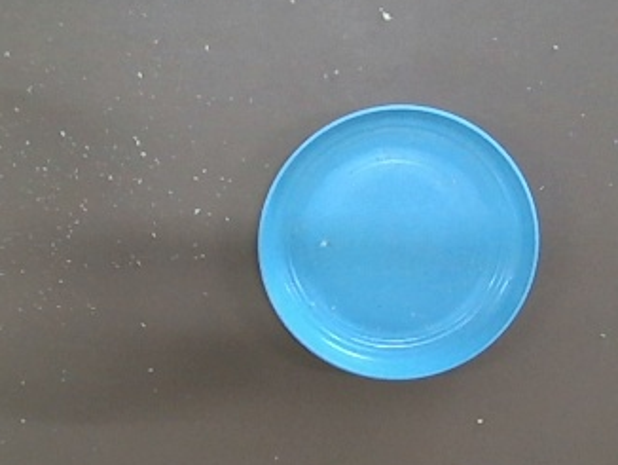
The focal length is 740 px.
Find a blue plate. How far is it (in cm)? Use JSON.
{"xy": [399, 234], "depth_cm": 53.5}
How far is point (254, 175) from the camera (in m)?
0.54
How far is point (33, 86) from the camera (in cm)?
52.3
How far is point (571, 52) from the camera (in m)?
0.52
